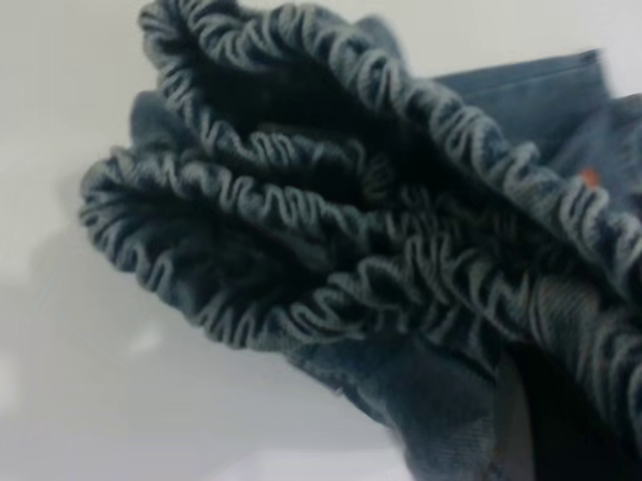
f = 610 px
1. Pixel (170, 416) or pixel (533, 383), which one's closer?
pixel (533, 383)
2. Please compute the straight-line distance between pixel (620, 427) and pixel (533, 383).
about 16 mm
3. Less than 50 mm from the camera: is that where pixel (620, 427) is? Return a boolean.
false
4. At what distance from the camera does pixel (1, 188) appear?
about 281 mm
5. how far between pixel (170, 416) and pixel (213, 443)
about 24 mm
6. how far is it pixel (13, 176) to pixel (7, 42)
about 68 mm
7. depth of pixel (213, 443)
about 290 mm
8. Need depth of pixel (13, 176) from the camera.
about 284 mm
